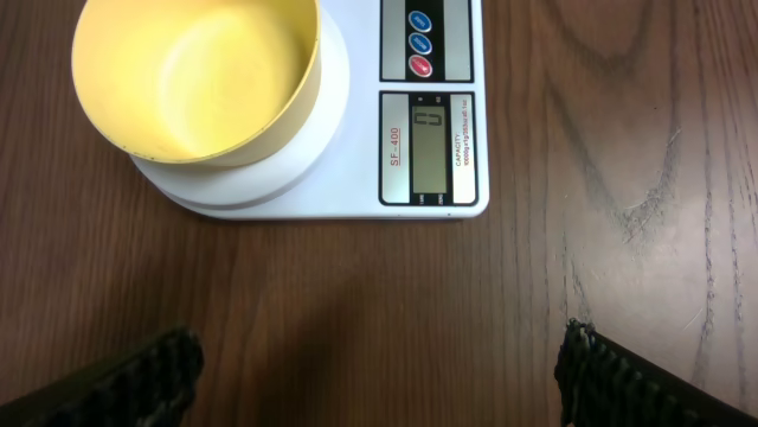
Input: Quick one: lateral offset from the jaws to the scale at x=357, y=178? (in centimetres)
Output: The left/right gap between the gripper fingers and the scale at x=357, y=178 measures 1.3 cm left.
Input: Quick one: lateral offset from the jaws to the bowl at x=196, y=71? (in centimetres)
Output: The left/right gap between the gripper fingers and the bowl at x=196, y=71 measures 10.5 cm left.
Input: remaining end effector advance to the bowl at x=196, y=71? (in centimetres)
Output: Measured along the approach axis, the fingertips are short of the bowl at x=196, y=71 by 16.0 cm.
Input: Compute the distance along the gripper's forward axis from the finger tips to the scale at x=357, y=178. (in centimetres)
Output: The axial distance from the jaws to the scale at x=357, y=178 is 13.2 cm.
